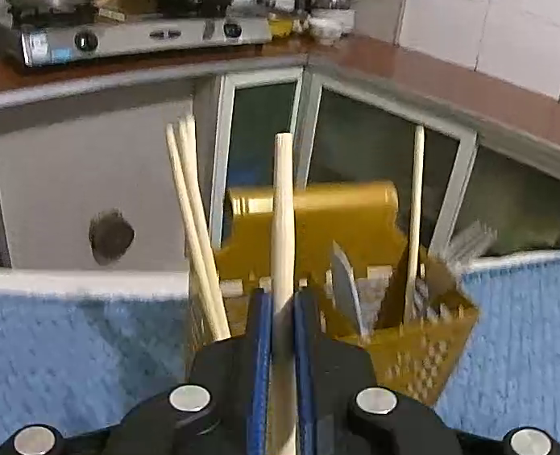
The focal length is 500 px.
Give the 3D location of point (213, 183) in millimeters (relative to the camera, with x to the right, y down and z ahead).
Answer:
(-183, -120, 1352)

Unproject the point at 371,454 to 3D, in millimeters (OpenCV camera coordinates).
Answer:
(15, 37, 74)

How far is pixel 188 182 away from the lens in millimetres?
251

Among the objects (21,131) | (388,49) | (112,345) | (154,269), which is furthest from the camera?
(388,49)

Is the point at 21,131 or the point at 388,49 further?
the point at 388,49

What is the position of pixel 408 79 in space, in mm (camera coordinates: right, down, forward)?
(353, -400, 1285)

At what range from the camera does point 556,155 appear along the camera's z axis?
3.160ft

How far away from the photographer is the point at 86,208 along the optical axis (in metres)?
1.146

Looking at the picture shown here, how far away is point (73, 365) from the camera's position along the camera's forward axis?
0.343m

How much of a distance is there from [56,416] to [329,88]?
1215 millimetres

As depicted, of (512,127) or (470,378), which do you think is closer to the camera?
(470,378)

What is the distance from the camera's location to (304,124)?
1451 millimetres

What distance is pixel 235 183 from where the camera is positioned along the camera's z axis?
1.421m

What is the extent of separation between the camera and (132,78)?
100.1cm

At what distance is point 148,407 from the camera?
7.9cm

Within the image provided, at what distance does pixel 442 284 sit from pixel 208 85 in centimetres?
103.6

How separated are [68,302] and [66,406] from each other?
111mm

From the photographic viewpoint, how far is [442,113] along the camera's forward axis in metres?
1.133

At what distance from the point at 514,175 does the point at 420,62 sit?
0.625m

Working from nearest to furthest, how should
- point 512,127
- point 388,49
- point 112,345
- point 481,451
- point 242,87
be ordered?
point 481,451, point 112,345, point 512,127, point 242,87, point 388,49

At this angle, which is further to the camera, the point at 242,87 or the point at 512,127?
the point at 242,87

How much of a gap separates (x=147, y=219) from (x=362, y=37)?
108.4 centimetres

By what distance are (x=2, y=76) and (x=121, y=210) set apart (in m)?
0.468
